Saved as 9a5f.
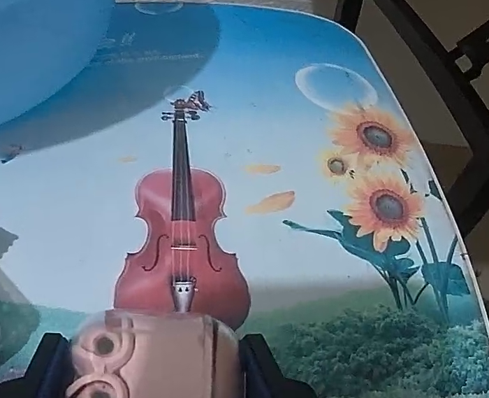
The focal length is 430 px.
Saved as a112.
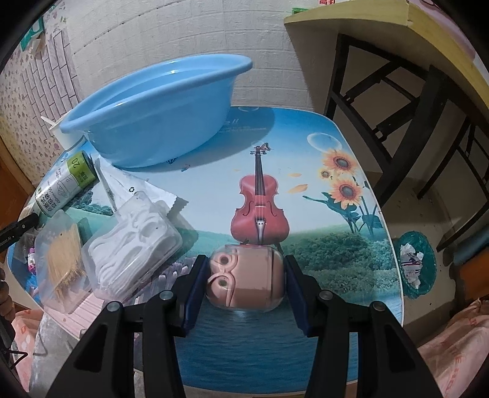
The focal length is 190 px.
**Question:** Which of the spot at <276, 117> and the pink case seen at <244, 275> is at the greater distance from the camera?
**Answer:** spot at <276, 117>

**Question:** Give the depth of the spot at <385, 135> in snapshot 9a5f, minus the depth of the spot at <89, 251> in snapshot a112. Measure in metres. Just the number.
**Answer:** 0.106

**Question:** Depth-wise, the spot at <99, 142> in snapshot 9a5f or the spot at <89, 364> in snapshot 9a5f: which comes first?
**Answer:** spot at <89, 364> in snapshot 9a5f

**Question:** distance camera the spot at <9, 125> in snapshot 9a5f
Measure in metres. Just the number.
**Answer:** 0.185

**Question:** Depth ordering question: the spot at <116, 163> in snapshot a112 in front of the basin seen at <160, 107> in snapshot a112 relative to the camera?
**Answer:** Nope.

